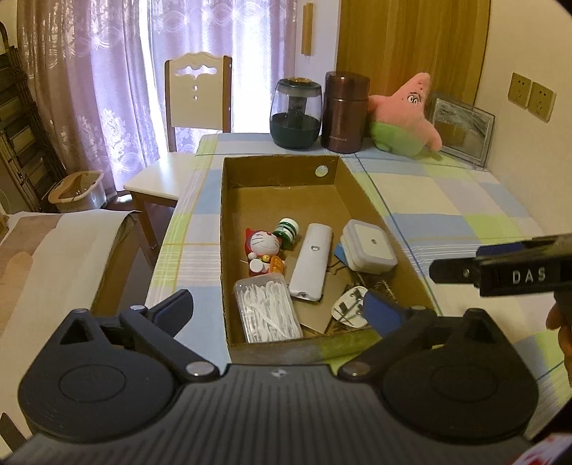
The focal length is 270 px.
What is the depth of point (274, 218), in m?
0.43
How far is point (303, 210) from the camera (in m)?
0.44
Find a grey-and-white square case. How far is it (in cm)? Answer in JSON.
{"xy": [370, 245], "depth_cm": 29.7}
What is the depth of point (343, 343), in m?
0.23
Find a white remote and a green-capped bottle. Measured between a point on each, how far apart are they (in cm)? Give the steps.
White remote: at (311, 261), depth ≈ 33.4 cm
Green-capped bottle: at (288, 229), depth ≈ 36.6 cm
Gap across the image ≈ 4.9 cm
Depth gap = 36.6 − 33.4 = 3.2 cm
Distance = √(gap across the image² + depth gap²) = √(4.9² + 3.2²) = 5.9 cm
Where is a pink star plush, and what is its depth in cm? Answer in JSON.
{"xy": [404, 114], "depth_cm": 55.8}
